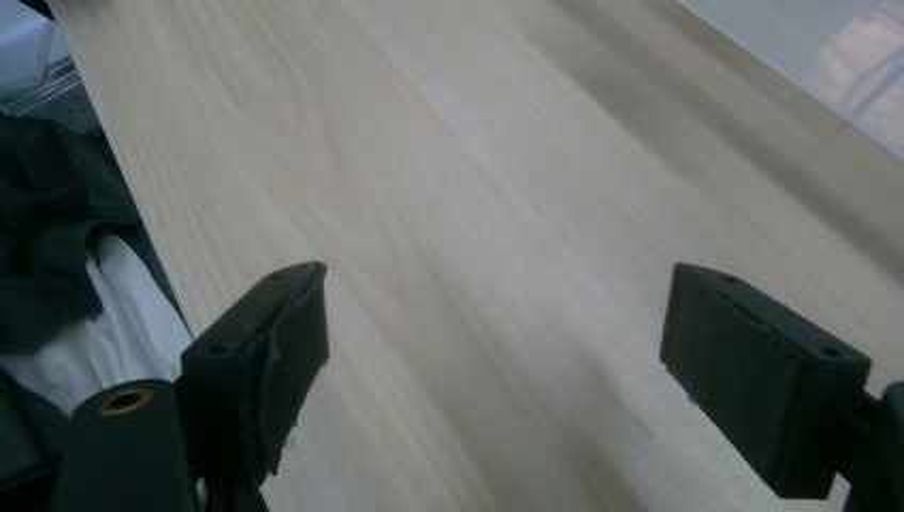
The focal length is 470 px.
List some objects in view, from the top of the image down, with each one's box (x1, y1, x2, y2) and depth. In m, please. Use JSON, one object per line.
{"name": "white plastic container", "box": [678, 0, 904, 158], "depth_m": 0.164}
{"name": "dark green cloth", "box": [0, 117, 141, 352], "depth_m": 0.262}
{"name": "white cloth", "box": [0, 235, 192, 416], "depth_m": 0.224}

